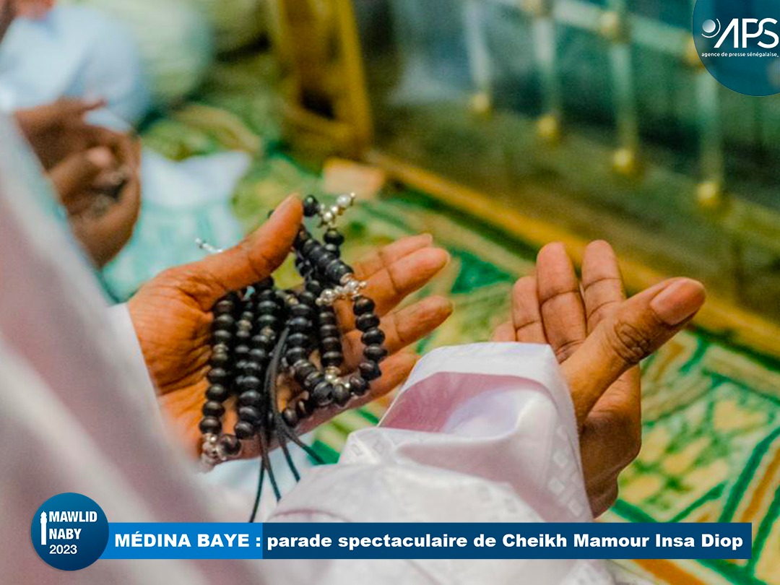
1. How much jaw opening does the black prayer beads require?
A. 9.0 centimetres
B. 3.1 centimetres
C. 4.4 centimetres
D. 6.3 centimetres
A
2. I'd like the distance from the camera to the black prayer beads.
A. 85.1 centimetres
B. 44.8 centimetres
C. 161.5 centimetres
A
